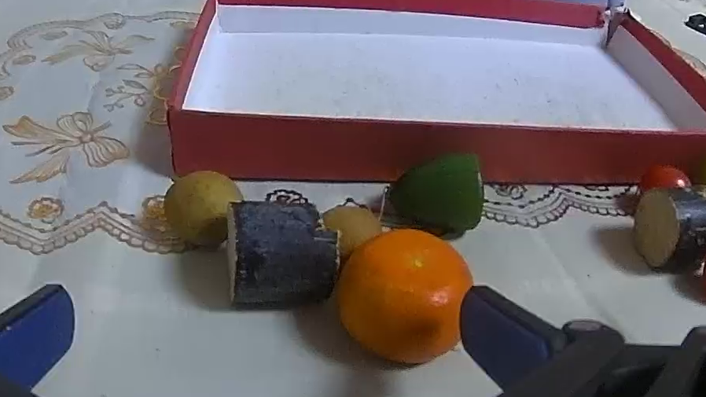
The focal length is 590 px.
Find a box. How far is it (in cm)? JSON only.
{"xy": [325, 85], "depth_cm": 34.1}
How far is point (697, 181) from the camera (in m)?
0.242
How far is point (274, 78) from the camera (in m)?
0.346
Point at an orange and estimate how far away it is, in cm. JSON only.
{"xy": [404, 284], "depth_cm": 16.7}
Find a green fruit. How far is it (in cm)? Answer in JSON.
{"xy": [195, 206], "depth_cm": 21.6}
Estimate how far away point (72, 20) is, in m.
0.442
